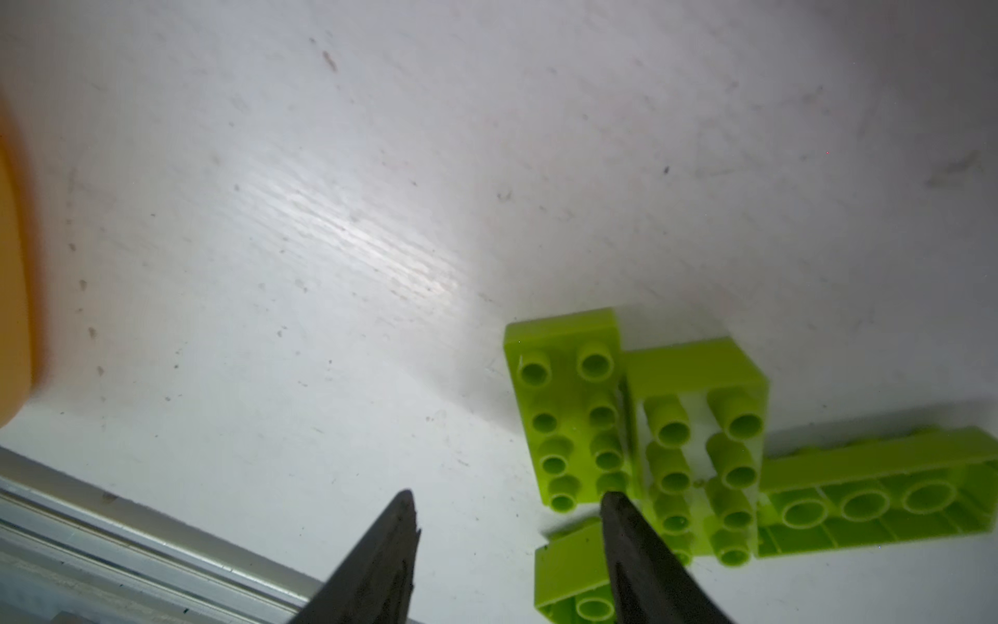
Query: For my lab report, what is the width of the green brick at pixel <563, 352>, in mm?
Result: 29 mm
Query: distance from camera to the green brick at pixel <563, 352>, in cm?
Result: 9.7 cm
